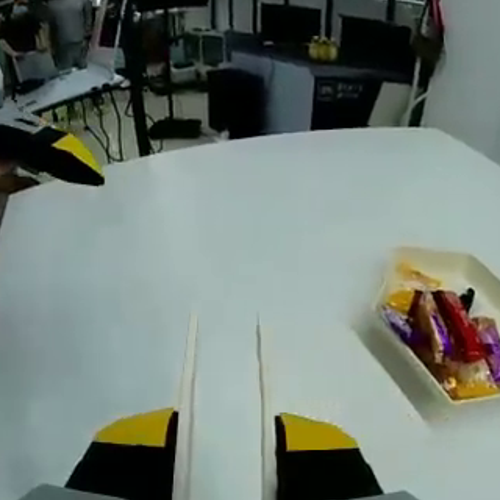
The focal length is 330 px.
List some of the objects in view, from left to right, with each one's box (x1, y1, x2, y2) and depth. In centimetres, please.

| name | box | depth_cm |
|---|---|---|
| gray desk | [231, 47, 411, 134] | 198.3 |
| black monitor | [259, 3, 322, 45] | 225.0 |
| black monitor | [341, 14, 414, 75] | 263.4 |
| purple snack packet | [381, 305, 412, 345] | 25.1 |
| orange snack packet | [386, 262, 442, 316] | 30.9 |
| purple snack packet | [411, 291, 455, 364] | 23.2 |
| red snack packet | [433, 291, 486, 362] | 22.9 |

